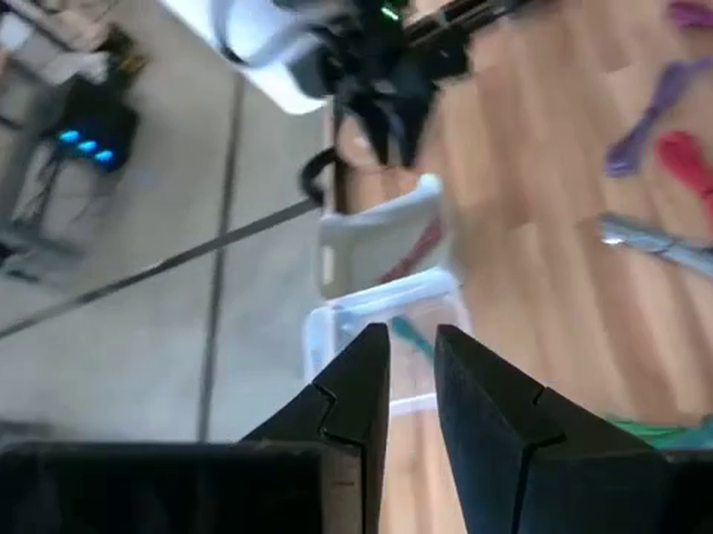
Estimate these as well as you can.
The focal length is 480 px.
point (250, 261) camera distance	7.5 ft
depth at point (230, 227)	8.1 ft
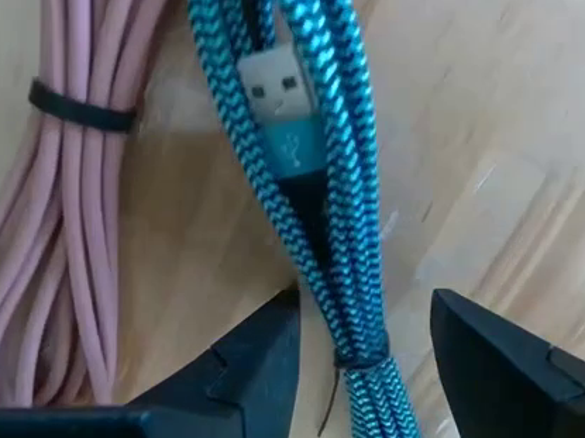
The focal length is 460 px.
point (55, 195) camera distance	0.3 ft
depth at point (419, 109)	0.3 ft
